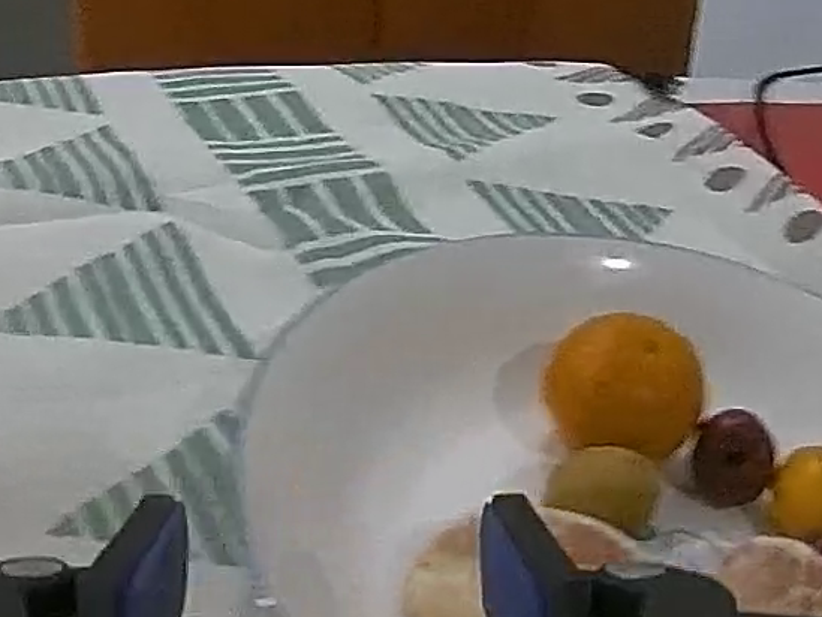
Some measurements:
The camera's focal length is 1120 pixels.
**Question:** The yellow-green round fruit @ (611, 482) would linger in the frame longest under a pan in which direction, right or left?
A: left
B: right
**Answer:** B

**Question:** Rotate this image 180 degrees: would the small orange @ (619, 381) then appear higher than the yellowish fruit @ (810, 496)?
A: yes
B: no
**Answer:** B

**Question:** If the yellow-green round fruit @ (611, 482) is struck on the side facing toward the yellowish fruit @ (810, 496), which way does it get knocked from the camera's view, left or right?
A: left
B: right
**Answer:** A

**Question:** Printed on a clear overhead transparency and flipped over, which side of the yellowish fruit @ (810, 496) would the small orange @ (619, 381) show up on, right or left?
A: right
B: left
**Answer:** A

